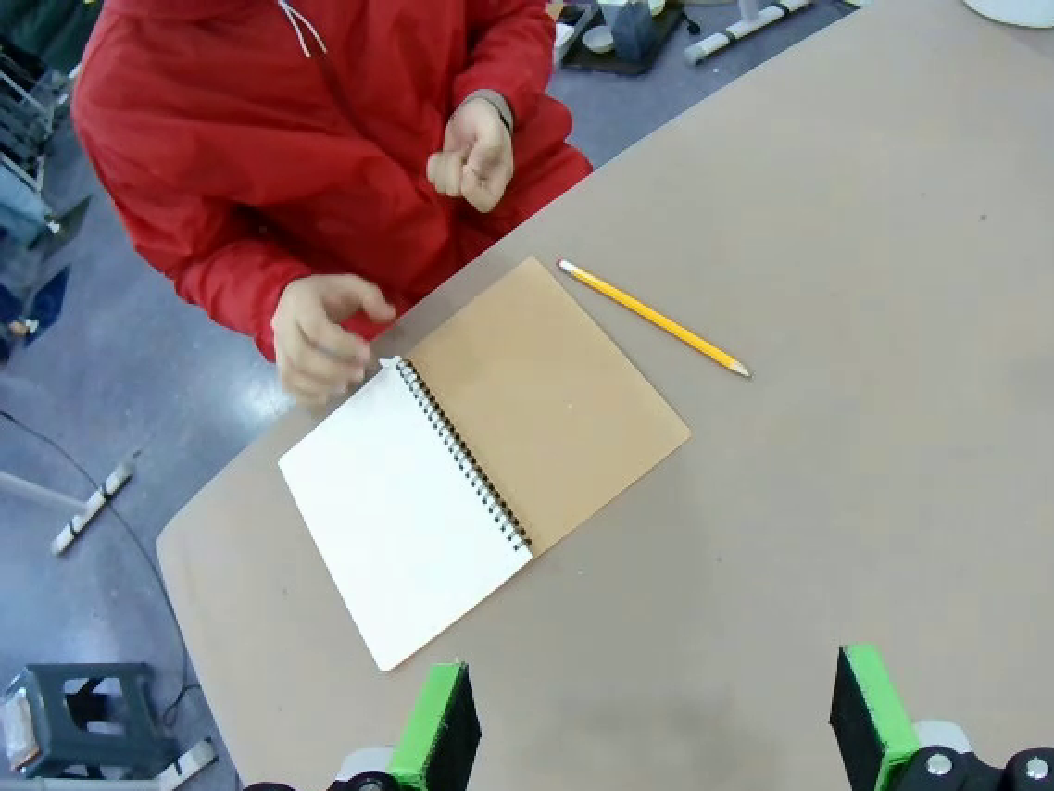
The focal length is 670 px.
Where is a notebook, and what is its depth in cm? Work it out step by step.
Pixel: (491, 436)
Edges: (326, 566), (610, 343)
Apparent size = √((610 − 326)² + (566 − 343)²) = 361 px
Real size ≈ 28.1 cm
Depth = focal length × real size ÷ apparent size = 670 × 28.1 ÷ 361 = 52.2 cm
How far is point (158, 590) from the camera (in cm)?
167.7
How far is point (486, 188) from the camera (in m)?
0.54
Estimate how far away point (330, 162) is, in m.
0.51
